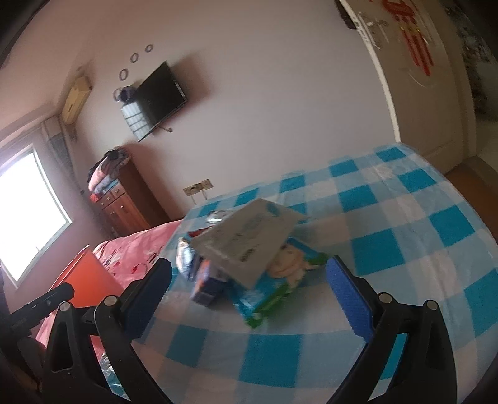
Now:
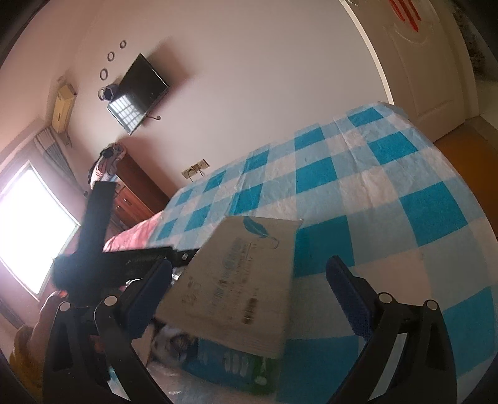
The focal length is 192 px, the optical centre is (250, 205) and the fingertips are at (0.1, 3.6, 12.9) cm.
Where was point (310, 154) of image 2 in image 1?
[348, 181]
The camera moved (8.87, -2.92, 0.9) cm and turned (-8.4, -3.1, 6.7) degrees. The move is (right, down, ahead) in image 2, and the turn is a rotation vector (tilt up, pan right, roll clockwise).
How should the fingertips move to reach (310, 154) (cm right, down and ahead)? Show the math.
In image 1: (348, 181)
Lens distortion: too large to triangulate
Depth ≈ 28.0 cm
Right of the camera ≈ 9.3 cm
Down from the camera ≈ -8.0 cm
From the fingertips = (right, down, depth) - fingertips = (9.3, -8.0, 28.0) - (0.1, 3.6, 12.9) = (9.2, -11.6, 15.1) cm
Between the fingers? no
